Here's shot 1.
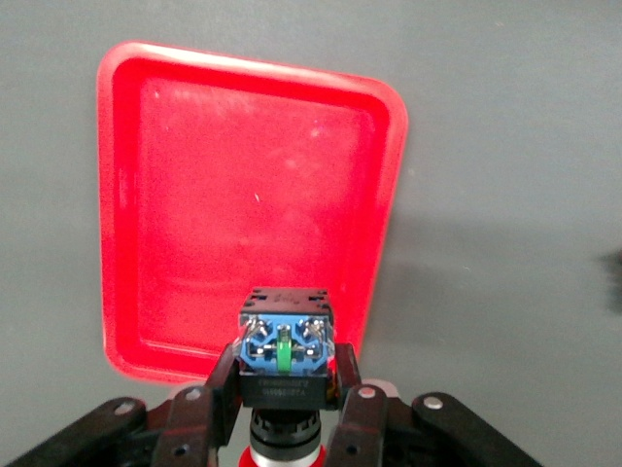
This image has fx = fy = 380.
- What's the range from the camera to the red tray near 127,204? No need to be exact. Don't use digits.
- Thirty-six centimetres
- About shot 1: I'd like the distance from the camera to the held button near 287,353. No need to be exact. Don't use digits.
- Fourteen centimetres
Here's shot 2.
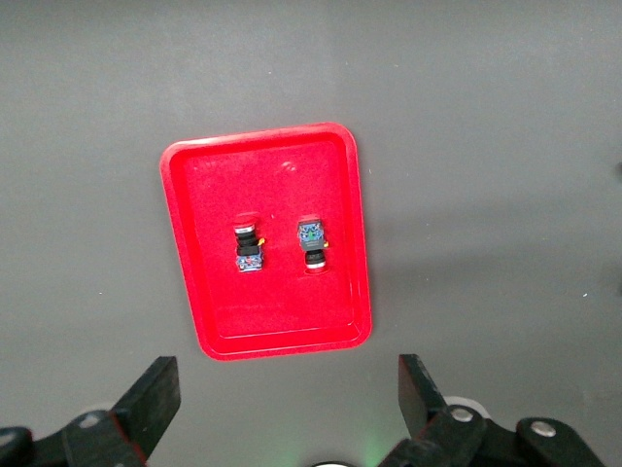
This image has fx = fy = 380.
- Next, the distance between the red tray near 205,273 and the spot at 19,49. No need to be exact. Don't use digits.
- Thirty-eight centimetres
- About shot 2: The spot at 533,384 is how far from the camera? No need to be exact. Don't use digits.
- Sixty-two centimetres
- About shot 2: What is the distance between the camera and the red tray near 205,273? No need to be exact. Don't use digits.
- Fifty-seven centimetres
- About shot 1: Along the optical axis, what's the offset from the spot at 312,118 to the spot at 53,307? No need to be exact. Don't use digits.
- Seven centimetres
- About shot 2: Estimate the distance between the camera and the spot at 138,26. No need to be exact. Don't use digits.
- Forty-eight centimetres
